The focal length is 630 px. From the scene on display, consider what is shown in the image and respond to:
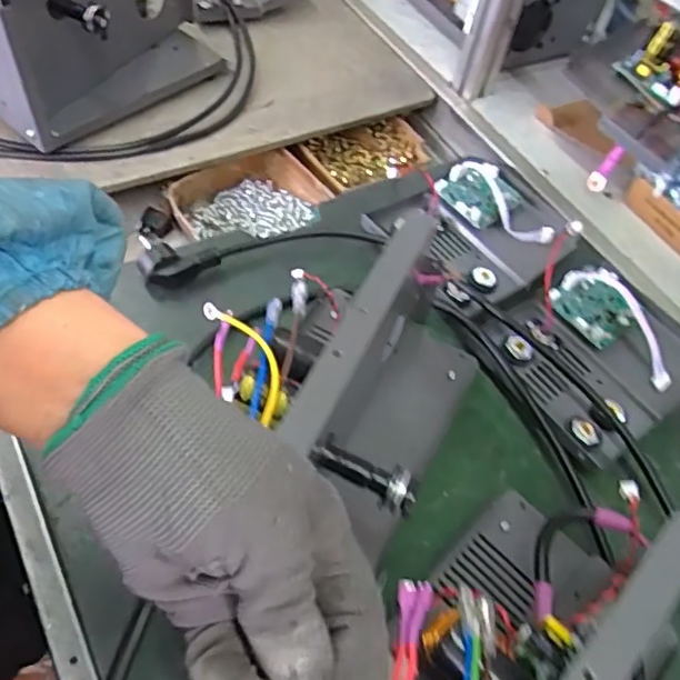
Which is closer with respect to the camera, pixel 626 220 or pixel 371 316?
pixel 371 316

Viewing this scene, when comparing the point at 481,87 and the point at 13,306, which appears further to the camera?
the point at 481,87

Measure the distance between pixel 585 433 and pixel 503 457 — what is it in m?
0.071

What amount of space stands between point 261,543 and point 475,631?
166 millimetres

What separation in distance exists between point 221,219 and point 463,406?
0.384 m

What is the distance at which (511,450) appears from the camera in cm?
52.9

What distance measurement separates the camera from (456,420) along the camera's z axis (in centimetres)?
53.9

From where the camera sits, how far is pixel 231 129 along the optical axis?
738 millimetres

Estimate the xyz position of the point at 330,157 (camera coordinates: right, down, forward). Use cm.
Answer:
(-1.2, -23.8, 81.6)

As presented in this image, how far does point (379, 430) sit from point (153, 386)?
1.131 ft

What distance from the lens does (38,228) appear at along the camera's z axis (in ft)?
0.690

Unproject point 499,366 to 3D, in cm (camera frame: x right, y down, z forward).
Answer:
(14.2, 2.3, 55.6)

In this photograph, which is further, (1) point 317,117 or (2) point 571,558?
(1) point 317,117

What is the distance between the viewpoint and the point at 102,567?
0.453 meters

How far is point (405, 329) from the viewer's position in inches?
22.42

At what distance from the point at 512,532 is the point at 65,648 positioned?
12.78 inches

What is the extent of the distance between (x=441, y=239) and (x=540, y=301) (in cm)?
12.4

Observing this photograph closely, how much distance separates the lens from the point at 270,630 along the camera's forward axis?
0.664ft

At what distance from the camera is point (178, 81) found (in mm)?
801

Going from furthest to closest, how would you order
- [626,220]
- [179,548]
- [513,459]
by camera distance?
[626,220] → [513,459] → [179,548]

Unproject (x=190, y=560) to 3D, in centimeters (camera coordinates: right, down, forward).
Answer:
(-4.8, 7.1, 20.1)

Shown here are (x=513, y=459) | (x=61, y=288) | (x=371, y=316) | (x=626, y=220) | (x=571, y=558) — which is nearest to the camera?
(x=61, y=288)

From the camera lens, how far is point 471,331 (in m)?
0.565
